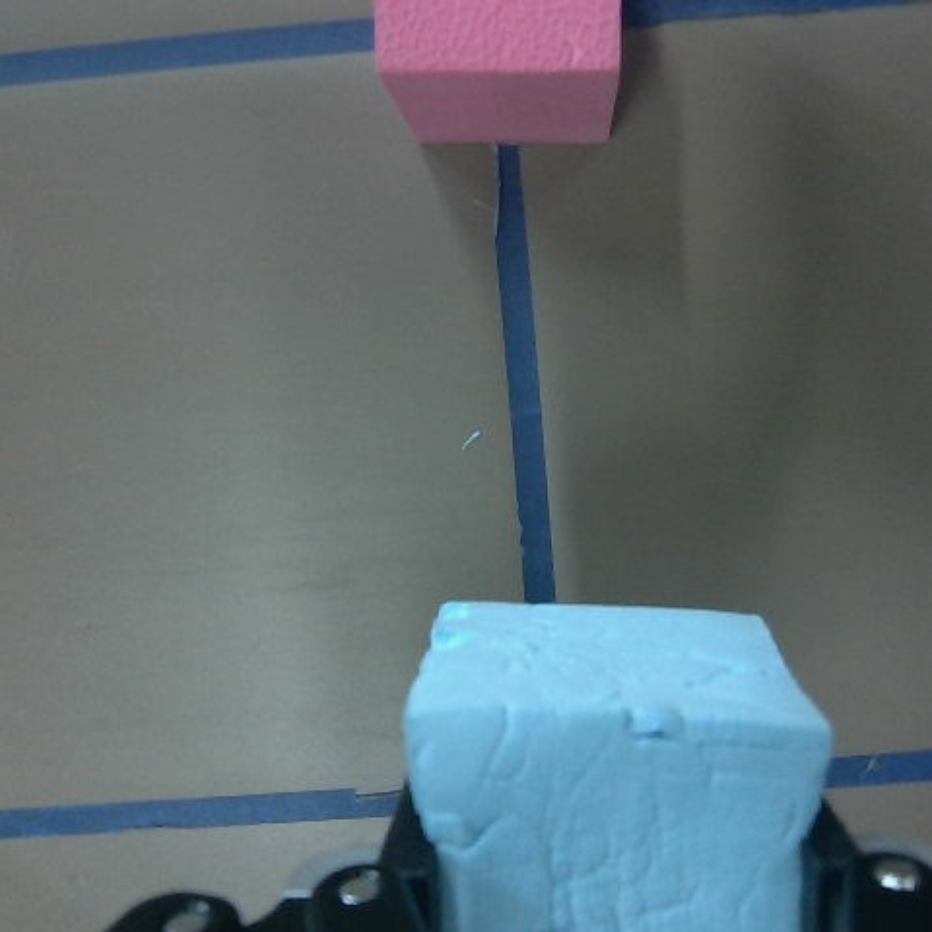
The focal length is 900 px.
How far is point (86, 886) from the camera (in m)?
0.294
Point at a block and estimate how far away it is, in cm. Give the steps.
Position in the image: (616, 765)
Opposite edges: (410, 767), (826, 767)
Apparent size = 826 - 410 = 416 px
True size ≈ 5.7 cm
Distance = focal length · true size / apparent size = 900 · 5.7 / 416 = 12.3 cm
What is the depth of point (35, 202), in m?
0.279
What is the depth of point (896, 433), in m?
0.278
